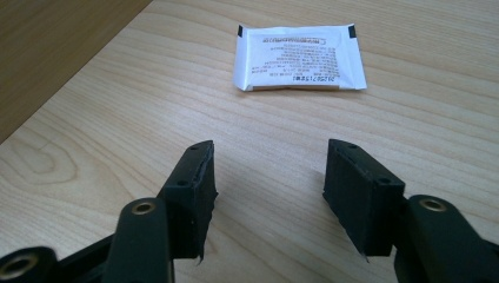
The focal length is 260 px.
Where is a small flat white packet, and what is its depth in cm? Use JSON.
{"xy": [299, 57], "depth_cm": 13.8}
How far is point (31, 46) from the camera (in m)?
0.13
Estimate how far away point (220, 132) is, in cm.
12.6
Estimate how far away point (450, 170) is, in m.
0.11
